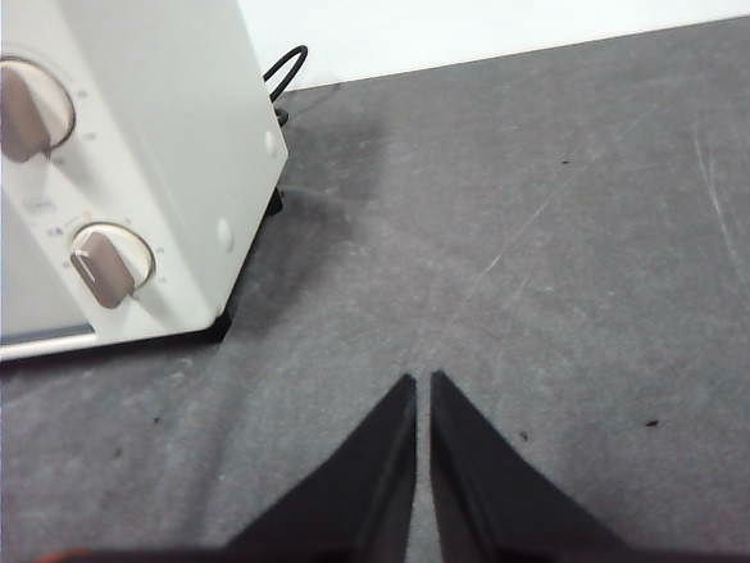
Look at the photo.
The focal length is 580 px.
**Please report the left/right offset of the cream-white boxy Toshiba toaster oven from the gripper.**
Left: 12.0 cm

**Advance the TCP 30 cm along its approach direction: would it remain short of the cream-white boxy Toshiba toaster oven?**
No

